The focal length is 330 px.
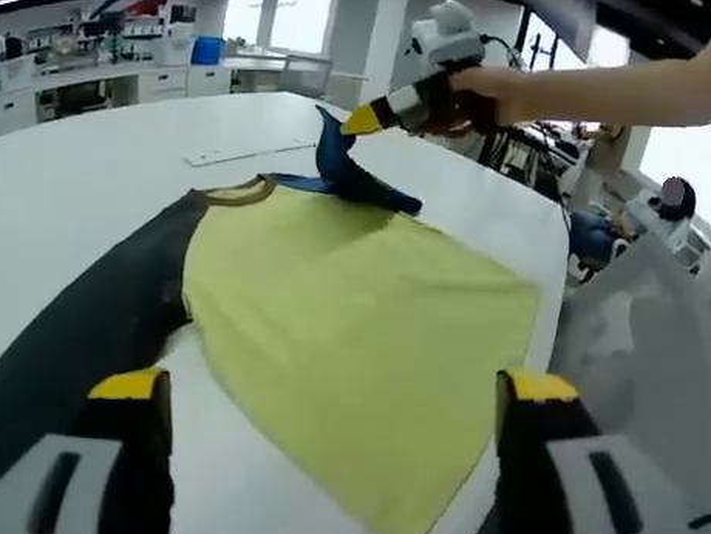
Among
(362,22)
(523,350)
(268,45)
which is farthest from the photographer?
(268,45)

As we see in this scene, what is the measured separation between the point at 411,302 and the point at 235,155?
16.97 inches

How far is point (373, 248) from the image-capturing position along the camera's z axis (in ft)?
1.311

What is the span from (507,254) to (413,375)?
304 millimetres

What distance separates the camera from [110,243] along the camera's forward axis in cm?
29.2

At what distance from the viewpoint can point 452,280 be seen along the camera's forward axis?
38.1 cm

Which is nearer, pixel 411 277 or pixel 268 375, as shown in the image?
pixel 268 375

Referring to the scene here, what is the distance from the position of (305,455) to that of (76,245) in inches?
13.01

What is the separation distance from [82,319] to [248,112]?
0.808 meters

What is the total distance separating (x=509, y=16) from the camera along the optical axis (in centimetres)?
357.6

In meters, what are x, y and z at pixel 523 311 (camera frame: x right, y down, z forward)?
(0.207, 0.058, 0.364)

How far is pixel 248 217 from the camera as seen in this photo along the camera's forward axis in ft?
1.284

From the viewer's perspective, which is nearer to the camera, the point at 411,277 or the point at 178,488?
the point at 178,488

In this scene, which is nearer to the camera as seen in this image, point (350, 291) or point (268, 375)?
point (268, 375)

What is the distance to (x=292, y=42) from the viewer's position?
5.027 metres

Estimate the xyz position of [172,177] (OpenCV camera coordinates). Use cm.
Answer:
(-28.8, -13.7, 44.2)

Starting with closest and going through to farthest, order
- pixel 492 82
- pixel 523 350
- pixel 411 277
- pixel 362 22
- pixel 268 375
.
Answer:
1. pixel 268 375
2. pixel 492 82
3. pixel 523 350
4. pixel 411 277
5. pixel 362 22

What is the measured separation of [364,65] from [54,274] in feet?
15.584

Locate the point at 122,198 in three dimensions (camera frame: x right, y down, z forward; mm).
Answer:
(-324, -89, 365)

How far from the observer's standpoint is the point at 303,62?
2.524m

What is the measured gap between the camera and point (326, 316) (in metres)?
0.293

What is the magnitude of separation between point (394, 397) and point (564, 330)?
27.1 cm

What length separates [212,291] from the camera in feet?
0.909
